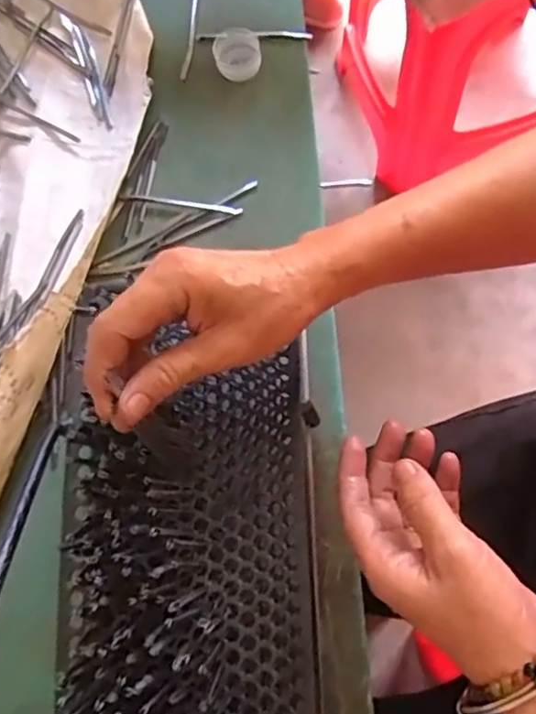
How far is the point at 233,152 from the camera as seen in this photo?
531mm

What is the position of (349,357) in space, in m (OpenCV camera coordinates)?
(0.136, 0.000, 1.014)

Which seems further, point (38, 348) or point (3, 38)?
point (3, 38)

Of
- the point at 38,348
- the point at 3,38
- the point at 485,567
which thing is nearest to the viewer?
the point at 485,567

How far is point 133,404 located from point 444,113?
90.2cm

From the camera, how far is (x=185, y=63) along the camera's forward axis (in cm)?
55.3

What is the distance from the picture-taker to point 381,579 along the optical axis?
30.4 centimetres

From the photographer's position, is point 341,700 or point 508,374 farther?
point 508,374

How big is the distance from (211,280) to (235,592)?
181mm

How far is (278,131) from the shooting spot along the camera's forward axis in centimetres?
52.9

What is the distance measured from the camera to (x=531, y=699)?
0.260 metres

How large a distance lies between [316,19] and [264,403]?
114.4 cm

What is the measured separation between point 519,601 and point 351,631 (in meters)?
0.163

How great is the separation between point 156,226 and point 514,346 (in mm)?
757

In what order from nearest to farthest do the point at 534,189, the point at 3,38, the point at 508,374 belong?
1. the point at 534,189
2. the point at 3,38
3. the point at 508,374

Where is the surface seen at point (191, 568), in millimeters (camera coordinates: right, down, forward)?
(-43, 121, 362)

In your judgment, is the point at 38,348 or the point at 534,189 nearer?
the point at 534,189

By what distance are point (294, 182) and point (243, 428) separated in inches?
9.09

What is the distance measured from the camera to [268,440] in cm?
38.0

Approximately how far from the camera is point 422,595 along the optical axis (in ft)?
0.941

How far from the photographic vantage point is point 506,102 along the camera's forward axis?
1233 mm

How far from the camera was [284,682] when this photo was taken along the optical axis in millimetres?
341

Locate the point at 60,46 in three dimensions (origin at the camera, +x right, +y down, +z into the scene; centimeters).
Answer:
(-18.6, -28.0, 56.4)
